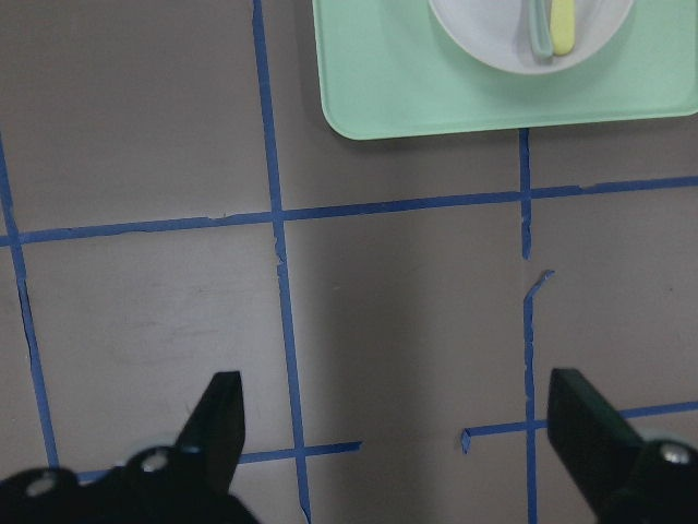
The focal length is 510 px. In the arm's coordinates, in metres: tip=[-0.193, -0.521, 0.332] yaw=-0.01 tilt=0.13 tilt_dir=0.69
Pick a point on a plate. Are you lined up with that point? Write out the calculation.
Plate: pixel (491, 27)
Spot straight below the gripper: (344, 259)
Offset right in the picture ≈ 0.135 m
Offset up in the picture ≈ 0.208 m
Picture right, in the arm's axes = (cos(yaw), sin(yaw)) = (cos(-0.01), sin(-0.01)) = (1.000, -0.010)
Picture up, in the arm's axes = (-sin(yaw), cos(yaw)) = (0.010, 1.000)
Move = offset right * picture right + offset up * picture up = 0.135 * (1.000, -0.010) + 0.208 * (0.010, 1.000) = (0.137, 0.207) m
Goal = tip + move = (-0.193, -0.521) + (0.137, 0.207) = (-0.056, -0.314) m
Length of the move = sqrt(0.137^2 + 0.207^2) = 0.248 m
Lined up (within 0.02 m)? 0.248 >= 0.02, so no
